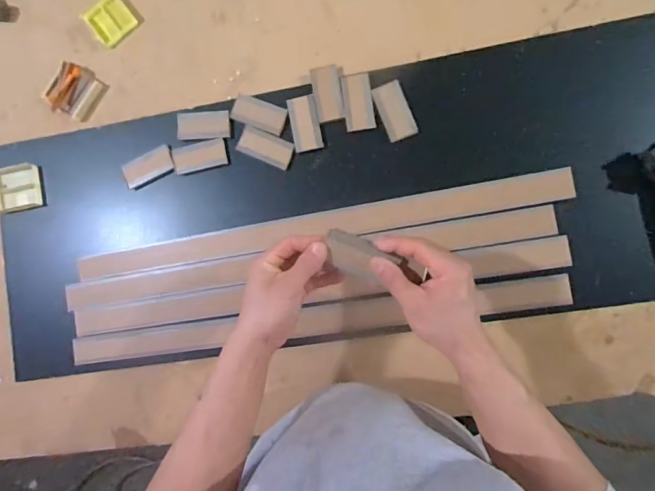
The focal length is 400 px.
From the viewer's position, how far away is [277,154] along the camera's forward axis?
579 mm

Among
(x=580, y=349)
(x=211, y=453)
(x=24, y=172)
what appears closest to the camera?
(x=211, y=453)

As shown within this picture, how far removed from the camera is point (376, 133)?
1.864ft

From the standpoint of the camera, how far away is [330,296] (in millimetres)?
541

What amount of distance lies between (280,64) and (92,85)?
28.9 centimetres

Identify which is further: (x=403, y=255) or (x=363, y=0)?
(x=363, y=0)

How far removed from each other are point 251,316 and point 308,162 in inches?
10.22

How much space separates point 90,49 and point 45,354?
0.475 m

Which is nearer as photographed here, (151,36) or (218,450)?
(218,450)

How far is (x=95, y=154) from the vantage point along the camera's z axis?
1.922 ft

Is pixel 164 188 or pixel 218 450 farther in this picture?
pixel 164 188

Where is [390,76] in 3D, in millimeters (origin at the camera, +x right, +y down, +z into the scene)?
(89, -237, 562)

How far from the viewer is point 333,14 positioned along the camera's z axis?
0.575 m

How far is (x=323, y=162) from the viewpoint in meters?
0.573

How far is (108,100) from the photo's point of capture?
2.004ft

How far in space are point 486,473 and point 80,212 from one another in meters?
0.621

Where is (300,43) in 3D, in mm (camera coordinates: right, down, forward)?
(-38, -292, 580)

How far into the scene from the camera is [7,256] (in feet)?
1.957

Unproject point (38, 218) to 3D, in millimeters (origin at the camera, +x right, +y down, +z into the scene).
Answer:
(-439, -41, 607)

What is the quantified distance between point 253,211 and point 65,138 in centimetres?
29.0

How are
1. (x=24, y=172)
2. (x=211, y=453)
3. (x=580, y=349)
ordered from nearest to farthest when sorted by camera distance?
(x=211, y=453) < (x=580, y=349) < (x=24, y=172)

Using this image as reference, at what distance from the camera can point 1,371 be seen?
644 mm

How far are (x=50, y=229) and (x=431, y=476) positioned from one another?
0.624 m
